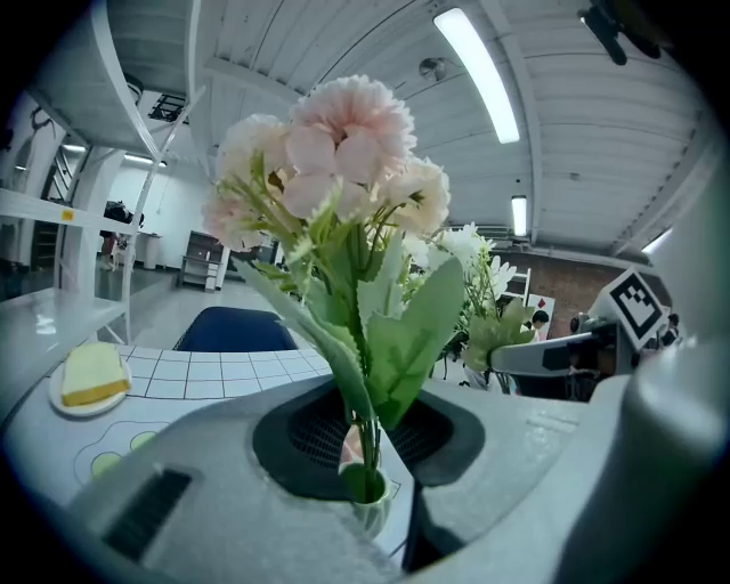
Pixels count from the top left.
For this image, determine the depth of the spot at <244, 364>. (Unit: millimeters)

Approximately 331 millimeters

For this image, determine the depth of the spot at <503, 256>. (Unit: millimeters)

Approximately 3505 millimeters

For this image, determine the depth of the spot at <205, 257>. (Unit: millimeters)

Approximately 3127 millimeters

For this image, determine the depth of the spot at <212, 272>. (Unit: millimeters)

Approximately 3232 millimeters

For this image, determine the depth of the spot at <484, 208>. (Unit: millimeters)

Approximately 2772 millimeters

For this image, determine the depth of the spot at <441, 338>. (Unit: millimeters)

Approximately 69 millimeters

